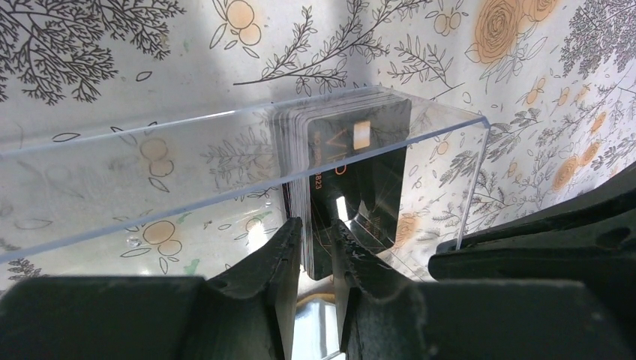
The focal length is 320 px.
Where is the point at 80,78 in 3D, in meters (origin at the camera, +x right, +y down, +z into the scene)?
(-0.077, -0.034, 0.103)

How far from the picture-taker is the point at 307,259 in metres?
0.163

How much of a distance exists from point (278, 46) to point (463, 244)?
0.390ft

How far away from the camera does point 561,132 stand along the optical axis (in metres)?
0.285

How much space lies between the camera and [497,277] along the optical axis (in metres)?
0.127

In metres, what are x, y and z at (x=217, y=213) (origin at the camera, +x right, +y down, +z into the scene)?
(-0.047, 0.014, 0.150)

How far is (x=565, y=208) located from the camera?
0.120 meters

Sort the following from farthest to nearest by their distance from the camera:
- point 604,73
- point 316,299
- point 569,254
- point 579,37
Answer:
point 604,73 > point 579,37 > point 316,299 > point 569,254

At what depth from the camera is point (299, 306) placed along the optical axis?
20.2 cm

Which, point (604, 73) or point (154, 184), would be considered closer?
point (154, 184)

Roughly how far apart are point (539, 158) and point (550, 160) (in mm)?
23

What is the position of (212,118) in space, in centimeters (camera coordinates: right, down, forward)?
(-4.3, -2.6, 12.9)

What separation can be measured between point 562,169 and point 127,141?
1.223ft

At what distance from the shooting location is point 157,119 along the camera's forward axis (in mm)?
119

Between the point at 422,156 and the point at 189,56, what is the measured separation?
147mm

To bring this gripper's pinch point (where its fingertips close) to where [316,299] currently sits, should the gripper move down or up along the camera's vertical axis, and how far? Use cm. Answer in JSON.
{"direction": "down", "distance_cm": 5.6}

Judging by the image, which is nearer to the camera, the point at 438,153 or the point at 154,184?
the point at 154,184

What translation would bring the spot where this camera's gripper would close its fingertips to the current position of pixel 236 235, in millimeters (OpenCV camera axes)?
(-39, 7, 11)

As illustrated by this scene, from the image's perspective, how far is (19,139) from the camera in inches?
4.02

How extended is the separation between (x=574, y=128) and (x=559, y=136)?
0.068 ft

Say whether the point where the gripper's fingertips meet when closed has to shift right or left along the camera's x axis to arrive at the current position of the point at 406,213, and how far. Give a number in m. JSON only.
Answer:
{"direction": "right", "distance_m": 0.062}

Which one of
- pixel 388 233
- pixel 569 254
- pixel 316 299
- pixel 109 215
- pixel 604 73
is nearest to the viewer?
pixel 569 254

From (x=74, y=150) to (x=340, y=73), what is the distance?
11.0 centimetres

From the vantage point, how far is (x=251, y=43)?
0.407 feet

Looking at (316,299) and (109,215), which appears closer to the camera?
(109,215)

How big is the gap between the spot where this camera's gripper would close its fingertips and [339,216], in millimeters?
12

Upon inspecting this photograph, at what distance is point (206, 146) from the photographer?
133 mm
